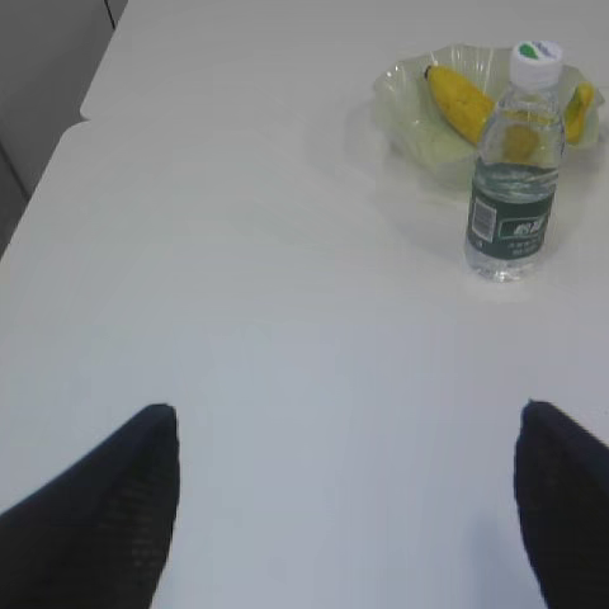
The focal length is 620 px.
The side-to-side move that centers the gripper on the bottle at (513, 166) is 117 millimetres to the right.
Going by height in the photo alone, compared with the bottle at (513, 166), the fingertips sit lower.
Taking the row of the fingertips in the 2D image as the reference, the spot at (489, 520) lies below it.
